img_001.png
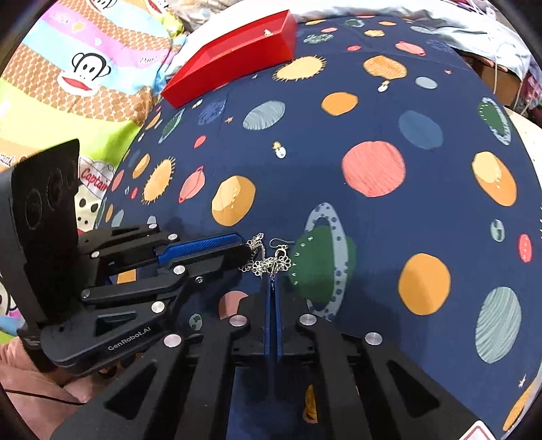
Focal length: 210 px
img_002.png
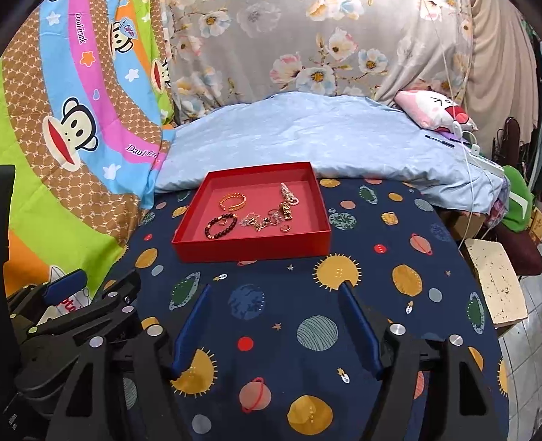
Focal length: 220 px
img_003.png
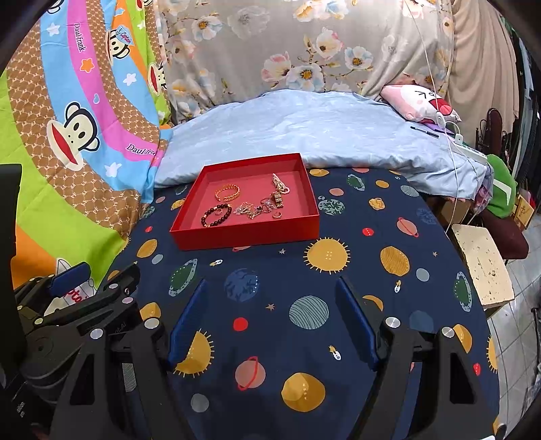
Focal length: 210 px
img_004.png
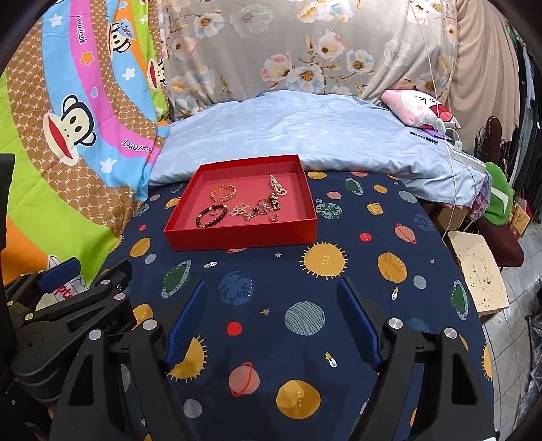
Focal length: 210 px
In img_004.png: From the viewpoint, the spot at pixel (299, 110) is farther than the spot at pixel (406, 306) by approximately 0.652 metres.
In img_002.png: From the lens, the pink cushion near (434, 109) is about 0.724 metres away.
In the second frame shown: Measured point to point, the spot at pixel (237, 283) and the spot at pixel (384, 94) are 1.253 metres apart.
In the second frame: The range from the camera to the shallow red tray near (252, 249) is 0.317 metres.
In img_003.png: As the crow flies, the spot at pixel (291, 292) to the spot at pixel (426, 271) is 0.214 metres.
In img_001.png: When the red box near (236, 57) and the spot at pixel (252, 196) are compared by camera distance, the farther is the red box near (236, 57).
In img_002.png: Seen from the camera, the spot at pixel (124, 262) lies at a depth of 0.365 metres.
